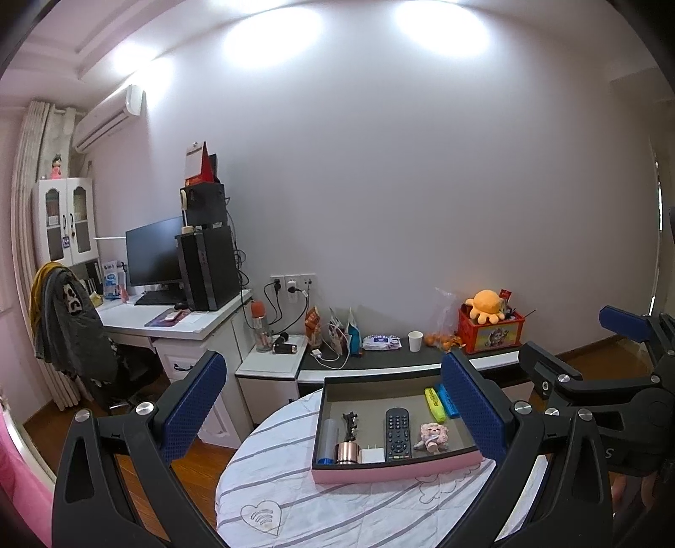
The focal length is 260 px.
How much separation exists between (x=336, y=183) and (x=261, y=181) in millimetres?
393

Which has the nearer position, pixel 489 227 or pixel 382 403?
pixel 382 403

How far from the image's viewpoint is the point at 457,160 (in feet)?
3.666

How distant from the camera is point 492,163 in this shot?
3.585 feet

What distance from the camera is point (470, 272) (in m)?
1.239

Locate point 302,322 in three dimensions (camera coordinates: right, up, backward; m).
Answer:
(-0.155, -0.246, -1.402)

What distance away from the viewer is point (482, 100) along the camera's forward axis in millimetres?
1010

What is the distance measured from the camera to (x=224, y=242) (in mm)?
1184

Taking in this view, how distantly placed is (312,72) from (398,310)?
1.382m

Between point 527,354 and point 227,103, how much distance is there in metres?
1.639

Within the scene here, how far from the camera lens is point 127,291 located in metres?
1.464

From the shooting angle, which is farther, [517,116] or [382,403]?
[517,116]

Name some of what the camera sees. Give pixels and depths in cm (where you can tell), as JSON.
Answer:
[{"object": "yellow highlighter", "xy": [435, 405], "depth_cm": 45.0}, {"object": "copper cylinder", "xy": [348, 453], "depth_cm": 33.9}, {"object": "pink plush doll", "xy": [433, 436], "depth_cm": 34.7}, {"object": "white desk", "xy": [177, 325], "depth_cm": 94.9}, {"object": "round striped table", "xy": [321, 506]}, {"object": "low black-topped cabinet", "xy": [380, 365], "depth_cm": 114.9}]

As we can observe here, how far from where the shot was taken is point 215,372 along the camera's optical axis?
3.93 inches

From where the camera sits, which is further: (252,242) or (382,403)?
(252,242)

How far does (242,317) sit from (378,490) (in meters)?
1.102

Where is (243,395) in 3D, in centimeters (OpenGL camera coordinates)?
(-43.1, -58.2, -113.7)

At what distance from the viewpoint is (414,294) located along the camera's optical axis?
4.265 feet
